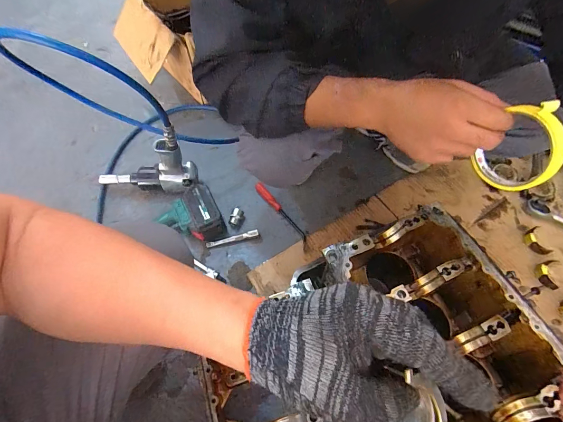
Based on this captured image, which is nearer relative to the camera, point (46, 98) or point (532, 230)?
point (532, 230)

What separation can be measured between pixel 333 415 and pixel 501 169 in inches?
34.72

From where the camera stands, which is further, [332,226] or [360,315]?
[332,226]

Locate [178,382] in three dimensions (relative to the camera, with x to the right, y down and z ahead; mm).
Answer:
(-197, 327, 590)

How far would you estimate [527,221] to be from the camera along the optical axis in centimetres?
76.4

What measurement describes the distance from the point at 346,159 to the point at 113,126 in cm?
69.3

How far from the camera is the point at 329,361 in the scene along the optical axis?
187 millimetres

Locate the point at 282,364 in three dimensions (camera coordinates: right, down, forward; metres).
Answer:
(0.001, 0.097, 0.197)

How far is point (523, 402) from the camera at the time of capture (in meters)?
0.399

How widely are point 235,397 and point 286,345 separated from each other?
48.8 centimetres

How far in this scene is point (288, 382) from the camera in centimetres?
19.5

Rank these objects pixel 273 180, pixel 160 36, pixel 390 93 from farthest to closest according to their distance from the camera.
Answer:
pixel 160 36 > pixel 273 180 > pixel 390 93

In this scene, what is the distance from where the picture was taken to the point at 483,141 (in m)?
0.340

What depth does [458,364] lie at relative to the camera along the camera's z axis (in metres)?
0.173

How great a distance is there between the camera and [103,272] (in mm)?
238

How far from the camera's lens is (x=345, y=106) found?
386 mm

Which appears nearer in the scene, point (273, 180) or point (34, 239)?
point (34, 239)

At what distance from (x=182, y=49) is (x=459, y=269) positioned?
0.826 m

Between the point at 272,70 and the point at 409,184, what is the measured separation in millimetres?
552

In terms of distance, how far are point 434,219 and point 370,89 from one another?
269mm

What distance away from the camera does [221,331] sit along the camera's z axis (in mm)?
220

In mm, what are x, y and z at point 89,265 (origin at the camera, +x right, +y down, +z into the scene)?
(-148, 42, 239)

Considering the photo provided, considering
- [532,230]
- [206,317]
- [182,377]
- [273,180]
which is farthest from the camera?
[532,230]
